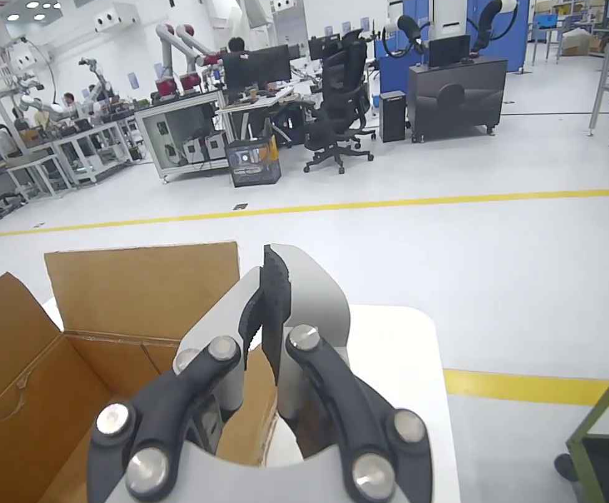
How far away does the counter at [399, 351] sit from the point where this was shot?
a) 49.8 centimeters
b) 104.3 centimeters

a)

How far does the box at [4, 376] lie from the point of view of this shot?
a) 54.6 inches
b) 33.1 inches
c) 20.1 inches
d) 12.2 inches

d)

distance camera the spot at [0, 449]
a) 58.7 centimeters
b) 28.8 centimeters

b)

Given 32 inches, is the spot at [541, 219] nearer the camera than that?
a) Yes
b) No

b)

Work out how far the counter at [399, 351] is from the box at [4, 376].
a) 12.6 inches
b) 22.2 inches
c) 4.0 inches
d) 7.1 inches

b)

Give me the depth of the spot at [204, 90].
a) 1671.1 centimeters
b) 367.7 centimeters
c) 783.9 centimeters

b)

